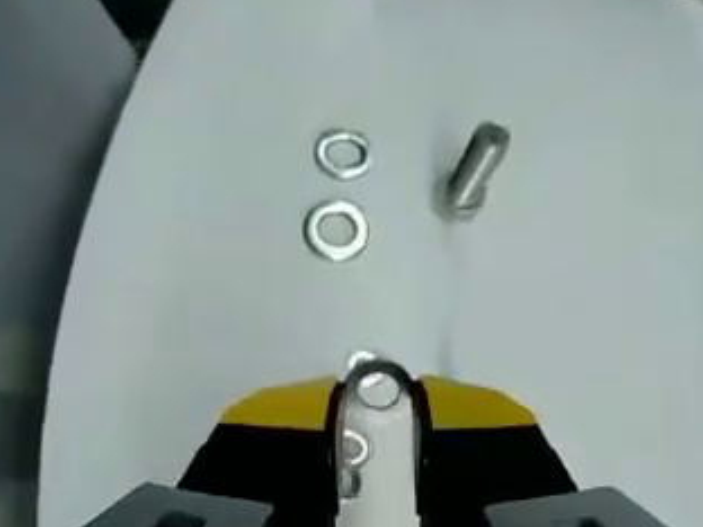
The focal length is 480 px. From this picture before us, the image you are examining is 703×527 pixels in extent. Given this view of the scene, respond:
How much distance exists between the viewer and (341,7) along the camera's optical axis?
1.135 feet

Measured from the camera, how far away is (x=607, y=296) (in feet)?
0.89

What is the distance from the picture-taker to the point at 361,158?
0.947 ft

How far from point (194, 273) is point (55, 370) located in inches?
3.86

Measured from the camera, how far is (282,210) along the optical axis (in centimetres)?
27.0

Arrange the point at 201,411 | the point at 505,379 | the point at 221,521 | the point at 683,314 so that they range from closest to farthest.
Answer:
the point at 221,521 < the point at 201,411 < the point at 505,379 < the point at 683,314

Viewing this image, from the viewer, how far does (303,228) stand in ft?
0.87

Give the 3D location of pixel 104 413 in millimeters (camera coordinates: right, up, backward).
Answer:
(-124, -82, -214)

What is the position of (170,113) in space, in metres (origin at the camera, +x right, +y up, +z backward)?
(-0.121, 0.095, -0.287)

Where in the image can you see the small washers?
(375, 392)

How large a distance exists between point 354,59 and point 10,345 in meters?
0.30

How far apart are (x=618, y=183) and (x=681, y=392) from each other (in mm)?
159

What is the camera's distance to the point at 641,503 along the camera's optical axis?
0.722 ft

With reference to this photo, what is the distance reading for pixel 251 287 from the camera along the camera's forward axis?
250mm

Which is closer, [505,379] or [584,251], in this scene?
[505,379]

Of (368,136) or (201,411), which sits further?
(368,136)

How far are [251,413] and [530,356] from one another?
7.83 inches

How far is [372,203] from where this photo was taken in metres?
0.28
